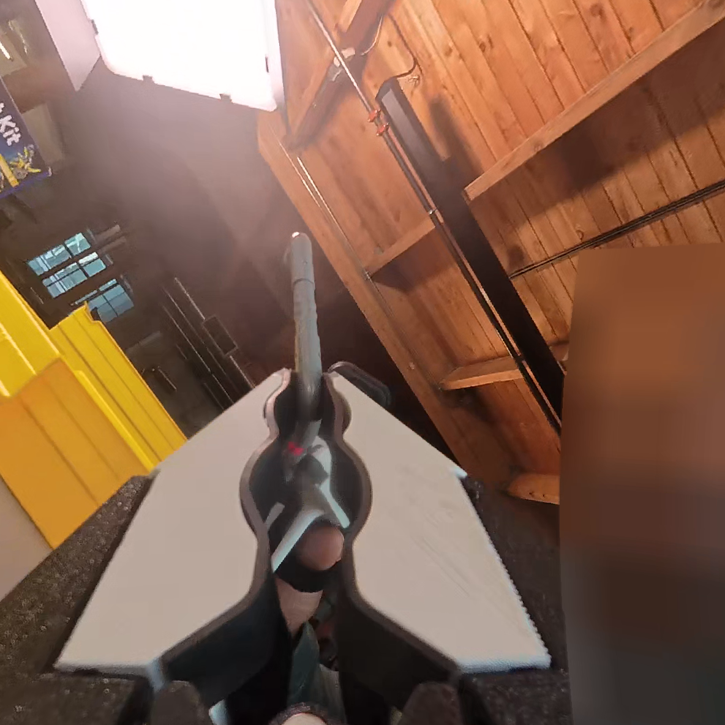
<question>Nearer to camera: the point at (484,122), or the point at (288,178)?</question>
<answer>The point at (484,122).</answer>
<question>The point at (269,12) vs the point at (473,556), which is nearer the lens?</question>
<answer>The point at (473,556).</answer>
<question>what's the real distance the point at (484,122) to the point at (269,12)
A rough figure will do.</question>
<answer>Roughly 297 cm.</answer>
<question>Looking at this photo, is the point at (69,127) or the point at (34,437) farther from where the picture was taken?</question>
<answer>The point at (69,127).</answer>
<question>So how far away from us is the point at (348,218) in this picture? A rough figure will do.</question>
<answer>Roughly 462 cm.</answer>
